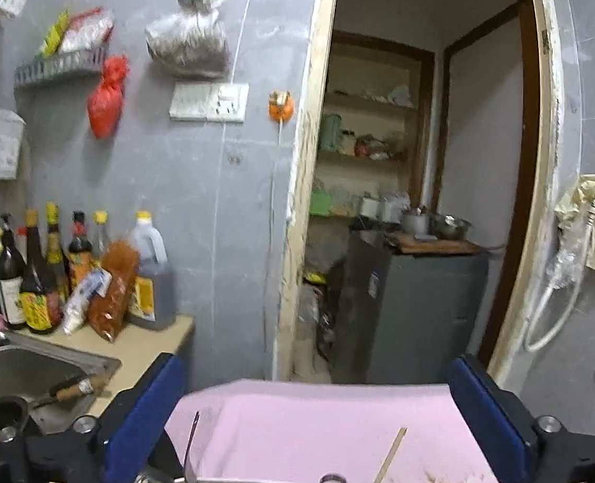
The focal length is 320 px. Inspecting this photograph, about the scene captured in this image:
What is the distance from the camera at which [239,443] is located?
0.354 metres

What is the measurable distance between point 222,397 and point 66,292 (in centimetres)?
50.0

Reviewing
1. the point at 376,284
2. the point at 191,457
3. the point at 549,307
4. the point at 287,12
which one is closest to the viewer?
the point at 191,457

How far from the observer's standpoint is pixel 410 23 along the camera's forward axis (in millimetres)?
1672

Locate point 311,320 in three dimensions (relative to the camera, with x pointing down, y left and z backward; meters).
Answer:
(0.425, -0.074, -1.700)

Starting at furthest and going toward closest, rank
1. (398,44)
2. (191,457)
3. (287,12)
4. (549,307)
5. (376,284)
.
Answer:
(398,44) > (376,284) > (549,307) > (287,12) > (191,457)

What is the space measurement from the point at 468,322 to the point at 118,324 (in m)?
1.299

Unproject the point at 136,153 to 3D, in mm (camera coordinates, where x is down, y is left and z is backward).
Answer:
(-210, 374, -662)

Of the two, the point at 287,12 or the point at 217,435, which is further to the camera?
the point at 287,12

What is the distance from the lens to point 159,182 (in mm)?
679

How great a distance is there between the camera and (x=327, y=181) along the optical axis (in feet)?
6.712

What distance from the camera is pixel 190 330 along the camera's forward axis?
69.9 centimetres

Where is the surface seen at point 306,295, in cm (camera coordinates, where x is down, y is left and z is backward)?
(29.6, -5.0, -173.6)

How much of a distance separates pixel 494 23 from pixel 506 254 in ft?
3.864

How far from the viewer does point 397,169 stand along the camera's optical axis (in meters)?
2.052

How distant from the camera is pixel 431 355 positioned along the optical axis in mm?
1227

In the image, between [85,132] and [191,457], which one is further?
[85,132]

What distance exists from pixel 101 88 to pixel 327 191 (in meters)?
1.596

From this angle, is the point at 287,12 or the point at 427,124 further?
the point at 427,124

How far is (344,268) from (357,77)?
4.211ft

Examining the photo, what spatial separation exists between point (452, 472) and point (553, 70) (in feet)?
3.543

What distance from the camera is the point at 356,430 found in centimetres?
41.2

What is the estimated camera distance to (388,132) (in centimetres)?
200.1
